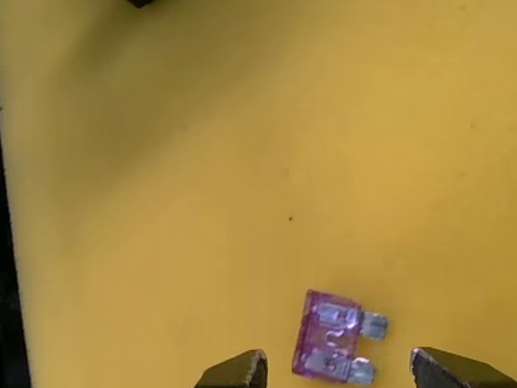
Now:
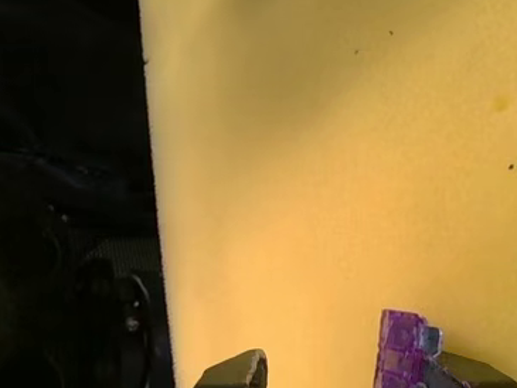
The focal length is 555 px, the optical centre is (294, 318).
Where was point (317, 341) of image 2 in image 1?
[164, 347]
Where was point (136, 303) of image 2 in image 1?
out of view
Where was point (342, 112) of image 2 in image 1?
[179, 162]
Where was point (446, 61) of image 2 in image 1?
[254, 130]
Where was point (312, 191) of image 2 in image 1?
[156, 224]
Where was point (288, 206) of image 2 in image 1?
[136, 236]
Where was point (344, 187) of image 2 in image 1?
[182, 221]
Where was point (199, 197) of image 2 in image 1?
[54, 228]
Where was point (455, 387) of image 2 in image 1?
on the gripper
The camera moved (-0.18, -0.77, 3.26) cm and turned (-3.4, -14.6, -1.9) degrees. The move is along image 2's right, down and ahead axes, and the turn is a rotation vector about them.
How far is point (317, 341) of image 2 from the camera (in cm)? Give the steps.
Same point in image 1: (164, 347)
Lens distortion: small
Without the rotation = (164, 347) rotated by (3.4, 14.6, 1.9) degrees = (307, 312)
Disparity in y = 312 - 341 = -29 px
Pixels from centre = 312 - 318 = -6 px
Depth = (focal length * move down - pixels from centre * move ahead) / disparity = (555 * (-0.77) - (-6) * 3.26) / (-29) = (-427.35 - (-19.56)) / (-29) = -407.79 / (-29) = 14.1 cm
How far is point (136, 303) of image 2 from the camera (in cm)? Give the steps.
Same point in image 1: out of view, so can't triangulate
Depth by eye ~ 30.2 cm
